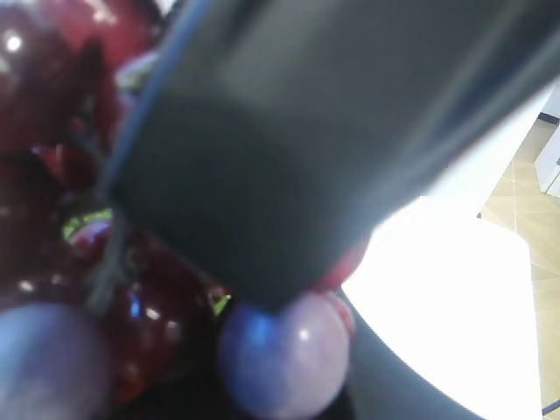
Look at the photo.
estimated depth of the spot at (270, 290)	6.7 centimetres
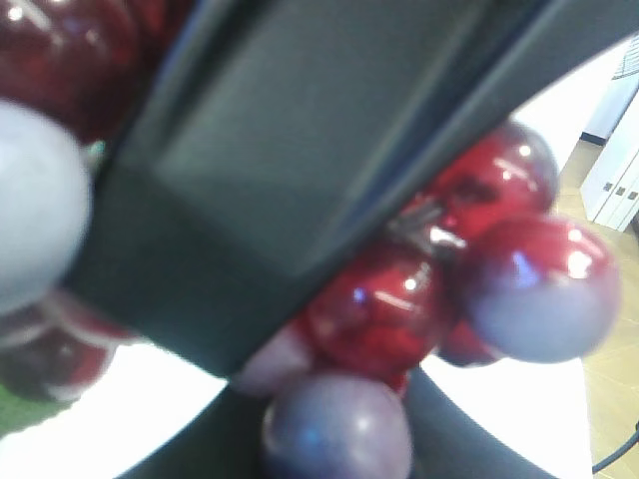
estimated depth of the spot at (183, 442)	7.0 centimetres
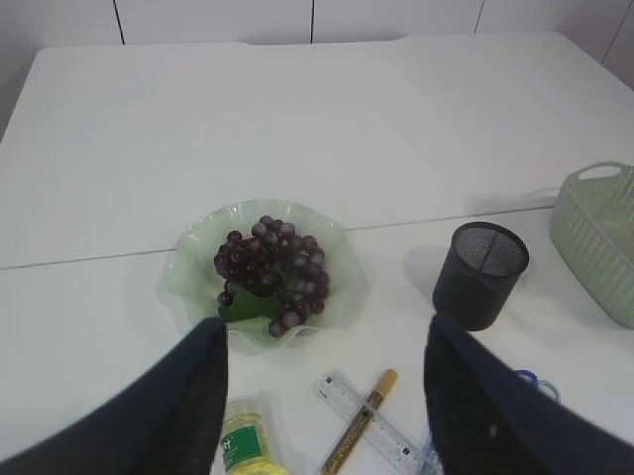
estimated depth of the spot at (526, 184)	77.6 centimetres
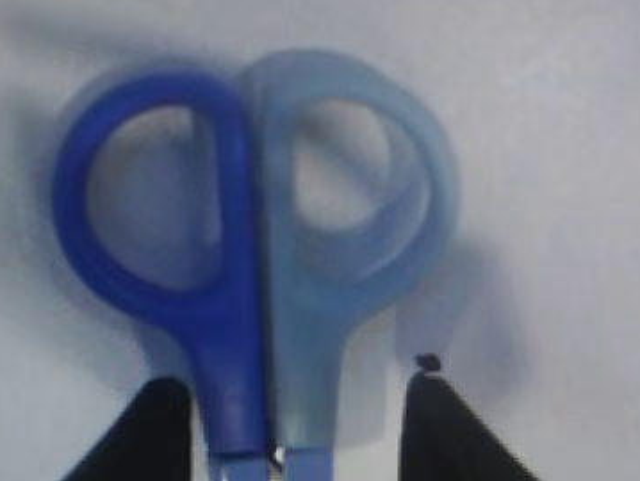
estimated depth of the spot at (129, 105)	10.8 centimetres
